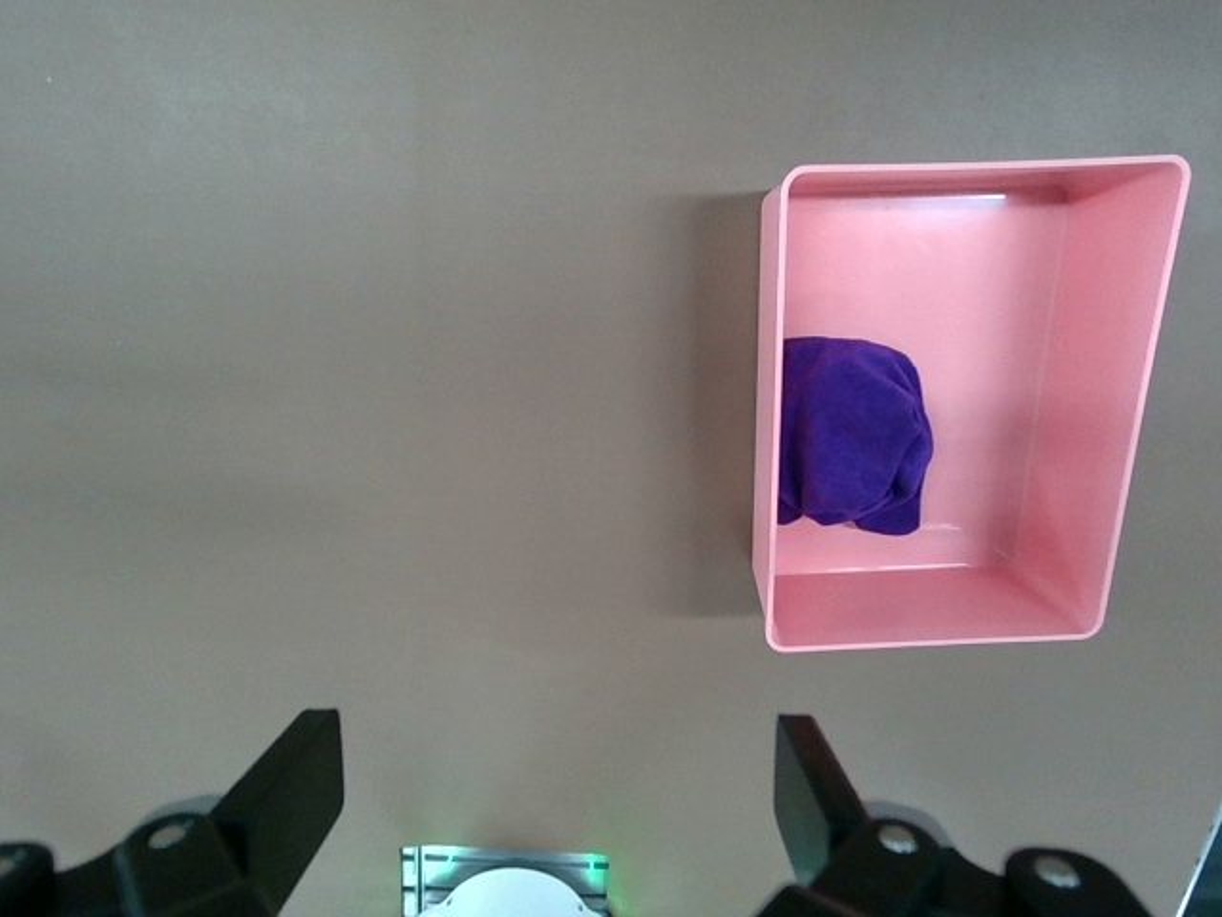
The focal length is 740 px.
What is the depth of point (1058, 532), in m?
0.563
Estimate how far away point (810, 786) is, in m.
0.121
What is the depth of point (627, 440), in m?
0.578
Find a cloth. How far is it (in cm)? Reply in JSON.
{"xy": [854, 425], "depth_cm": 52.7}
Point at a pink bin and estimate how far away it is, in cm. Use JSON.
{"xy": [1016, 276], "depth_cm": 54.5}
